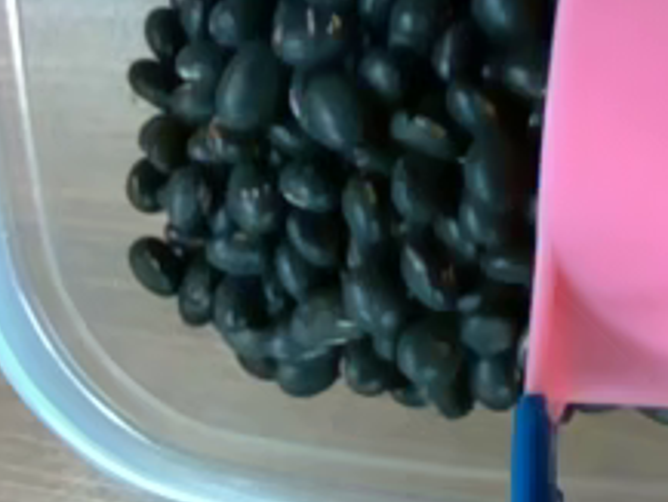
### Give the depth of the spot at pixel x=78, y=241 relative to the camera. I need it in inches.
approximately 9.3 inches

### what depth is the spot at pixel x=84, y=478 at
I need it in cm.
approximately 25.6 centimeters

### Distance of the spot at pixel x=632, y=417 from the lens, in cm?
approximately 19.6 centimeters

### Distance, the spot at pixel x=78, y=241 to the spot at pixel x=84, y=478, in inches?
approximately 2.4 inches

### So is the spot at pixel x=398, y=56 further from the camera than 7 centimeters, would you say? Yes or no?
yes

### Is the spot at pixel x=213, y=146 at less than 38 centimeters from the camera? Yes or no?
yes

